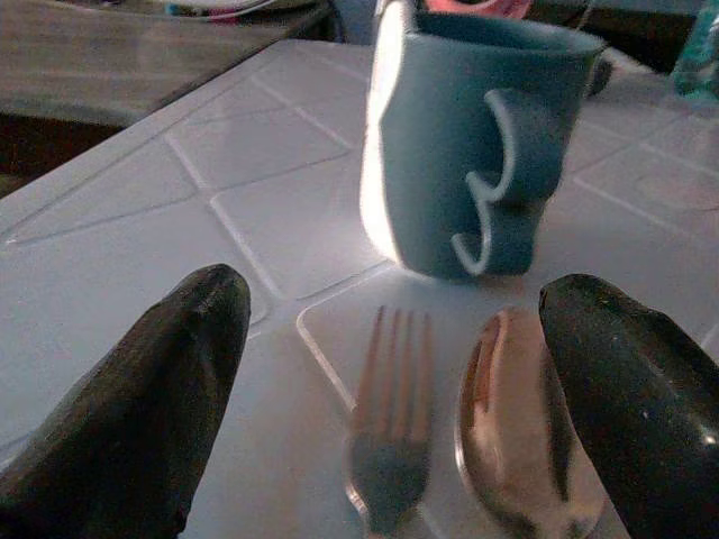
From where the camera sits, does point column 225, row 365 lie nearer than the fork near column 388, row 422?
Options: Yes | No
Yes

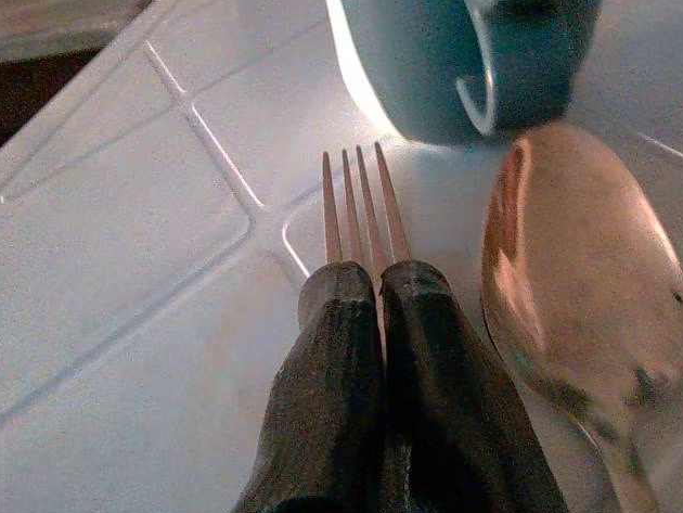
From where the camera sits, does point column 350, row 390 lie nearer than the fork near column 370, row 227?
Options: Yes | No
Yes

